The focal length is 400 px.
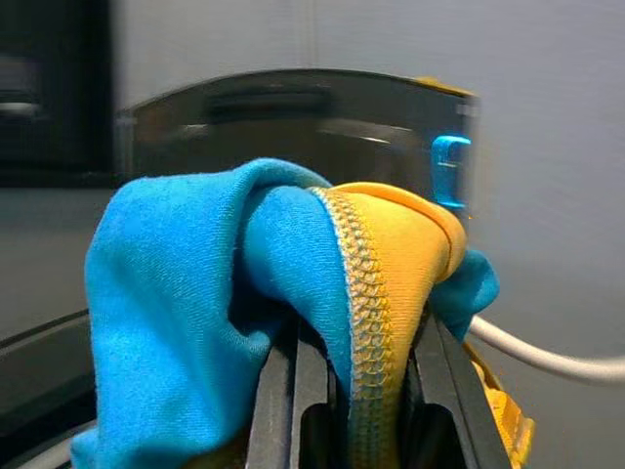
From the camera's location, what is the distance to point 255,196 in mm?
85

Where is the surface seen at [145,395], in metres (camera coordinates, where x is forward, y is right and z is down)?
(0.082, -0.035, 0.036)

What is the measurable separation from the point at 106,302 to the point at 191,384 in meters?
0.029

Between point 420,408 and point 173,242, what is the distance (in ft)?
0.183

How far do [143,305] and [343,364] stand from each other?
1.84 inches

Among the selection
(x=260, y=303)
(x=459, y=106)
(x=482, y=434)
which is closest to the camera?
(x=482, y=434)

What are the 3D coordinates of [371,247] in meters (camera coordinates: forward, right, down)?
(0.071, 0.011, 0.004)

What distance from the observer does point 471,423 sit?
0.061 meters

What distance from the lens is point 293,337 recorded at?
0.080 meters

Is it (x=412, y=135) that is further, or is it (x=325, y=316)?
(x=412, y=135)

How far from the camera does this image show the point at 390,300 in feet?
0.226

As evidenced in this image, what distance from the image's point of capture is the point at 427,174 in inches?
14.78

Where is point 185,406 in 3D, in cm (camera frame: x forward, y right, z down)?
(8.0, -2.6, 3.7)

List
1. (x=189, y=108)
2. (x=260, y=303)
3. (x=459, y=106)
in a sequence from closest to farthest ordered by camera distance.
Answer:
(x=260, y=303)
(x=459, y=106)
(x=189, y=108)

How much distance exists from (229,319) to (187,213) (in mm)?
24

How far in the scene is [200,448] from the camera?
7.8cm

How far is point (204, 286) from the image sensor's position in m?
0.076

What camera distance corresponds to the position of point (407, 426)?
6.8 cm

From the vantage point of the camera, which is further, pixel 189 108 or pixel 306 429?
pixel 189 108

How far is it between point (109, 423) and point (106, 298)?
2.7cm

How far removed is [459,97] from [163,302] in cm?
36.0

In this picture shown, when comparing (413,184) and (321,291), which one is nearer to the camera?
(321,291)

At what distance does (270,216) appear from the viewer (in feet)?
0.264
